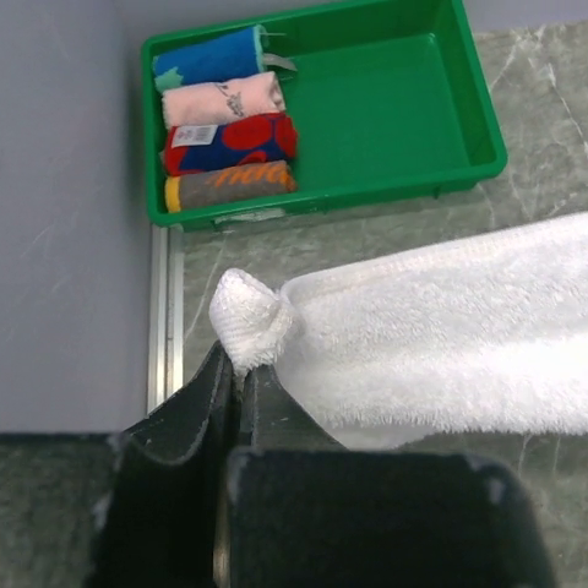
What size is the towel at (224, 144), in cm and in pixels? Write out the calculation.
Actual size ≈ 14.8 cm
Endpoints: (163, 153), (295, 134)
Size in the image = √((295 − 163)² + (153 − 134)²) = 133 px
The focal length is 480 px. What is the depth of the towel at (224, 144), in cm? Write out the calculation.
Distance from the camera = focal length × actual size ÷ size in the image = 480 × 14.8 ÷ 133 = 53.4 cm
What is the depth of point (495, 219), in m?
0.523
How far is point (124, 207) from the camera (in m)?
0.526
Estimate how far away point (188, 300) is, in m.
0.539
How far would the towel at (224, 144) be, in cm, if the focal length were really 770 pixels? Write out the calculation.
Distance from the camera = focal length × actual size ÷ size in the image = 770 × 14.8 ÷ 133 = 85.7 cm
